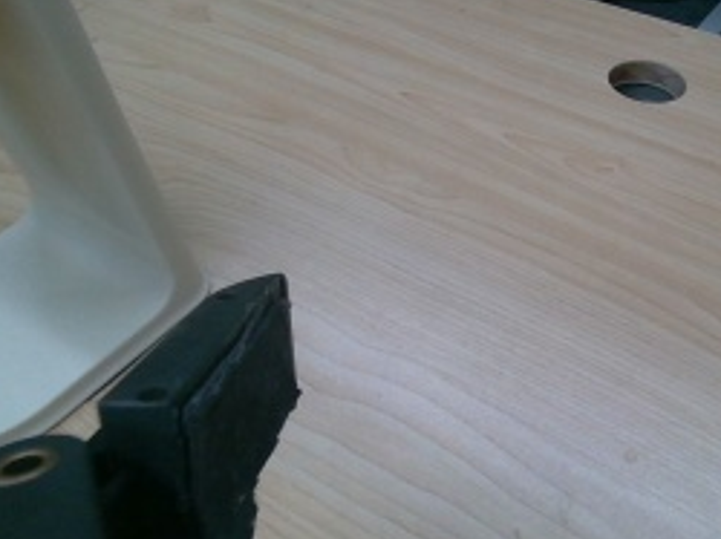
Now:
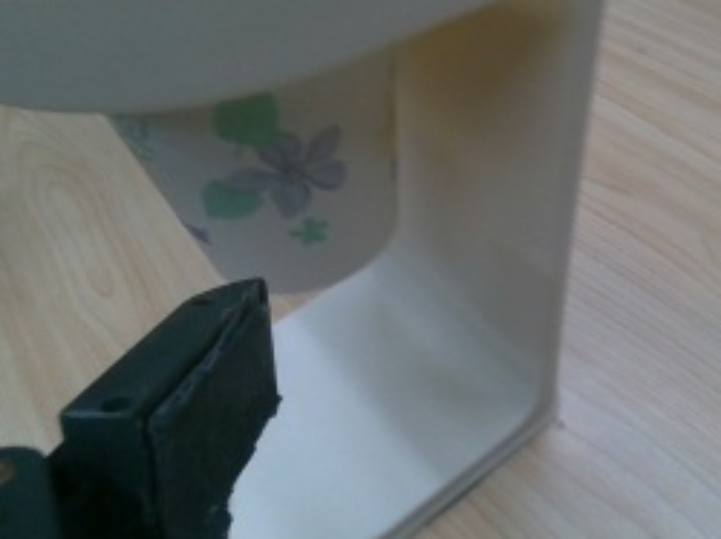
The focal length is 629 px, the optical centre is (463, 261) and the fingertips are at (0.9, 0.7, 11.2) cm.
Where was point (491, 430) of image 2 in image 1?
[136, 314]
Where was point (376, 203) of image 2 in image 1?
out of view
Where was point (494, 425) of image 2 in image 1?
[137, 310]
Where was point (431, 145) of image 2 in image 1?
out of view
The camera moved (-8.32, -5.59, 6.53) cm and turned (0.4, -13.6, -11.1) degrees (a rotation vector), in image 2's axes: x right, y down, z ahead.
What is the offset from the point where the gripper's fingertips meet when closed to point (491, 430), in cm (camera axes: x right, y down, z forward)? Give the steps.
Match in image 1: (136, 314)
Lens distortion: small
With the camera's turn undone = (136, 314) rotated by (-0.4, 13.6, 11.1) degrees = (303, 269)
Shift in x = 303 − 491 = -188 px
Pixels from centre = 303 − 463 = -160 px
Depth = (focal length × move right − pixels from centre × move ahead) ÷ shift = (629 × (-8.32) − (-160) × 6.53) ÷ (-188) = (-5233.28 − (-1044.8)) ÷ (-188) = -4188.48 ÷ (-188) = 22.3 cm
Right of the camera = (x − centre x) × depth ÷ focal length = (491 − 463) × 22.3 ÷ 629 = 1.0 cm
Down from the camera = (y − centre y) × depth ÷ focal length = (430 − 261) × 22.3 ÷ 629 = 6.0 cm
From the fingertips = (right, down, depth) − fingertips = (1.0, 6.0, 22.3) − (0.9, 0.7, 11.2) = (0.1, 5.3, 11.1) cm
Between the fingers? no
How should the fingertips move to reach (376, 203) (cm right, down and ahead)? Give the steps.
Match in image 1: out of view, so can't triangulate
Depth ≈ 15.2 cm
Right of the camera = (x − centre x) × depth ÷ focal length = (376 − 463) × 15.2 ÷ 629 = -2.1 cm
Down from the camera = (y − centre y) × depth ÷ focal length = (203 − 261) × 15.2 ÷ 629 = -1.4 cm
From the fingertips = (right, down, depth) − fingertips = (-2.1, -1.4, 15.2) − (0.9, 0.7, 11.2) = (-3.0, -2.1, 4.0) cm
Between the fingers? no
